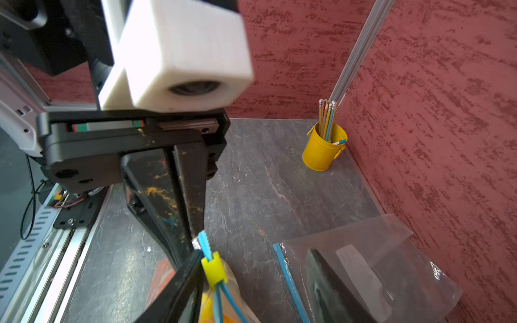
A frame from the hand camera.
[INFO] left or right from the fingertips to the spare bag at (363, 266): right
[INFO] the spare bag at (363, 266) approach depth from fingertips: 21.1 cm
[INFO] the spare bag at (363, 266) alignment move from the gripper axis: right by 24.9 cm and down by 30.8 cm
